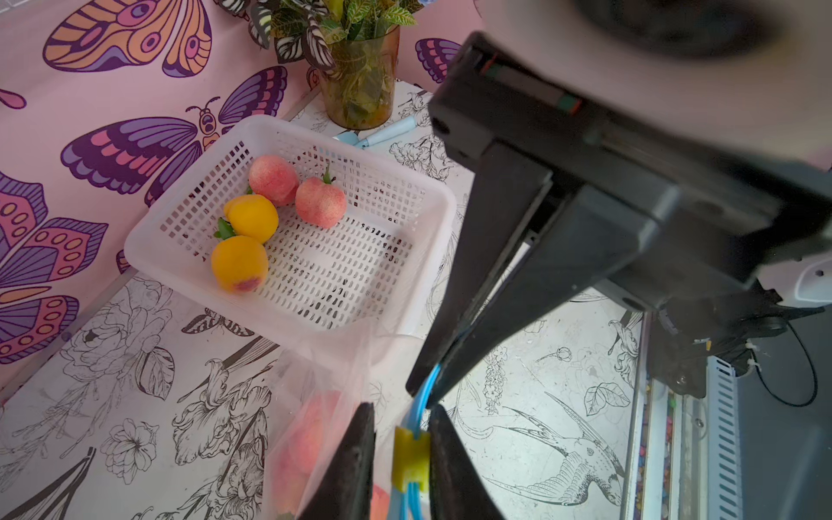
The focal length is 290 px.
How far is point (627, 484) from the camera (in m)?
0.35
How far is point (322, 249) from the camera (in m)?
0.47
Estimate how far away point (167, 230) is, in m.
0.38
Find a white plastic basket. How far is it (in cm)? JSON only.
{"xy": [351, 271], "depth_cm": 45.4}
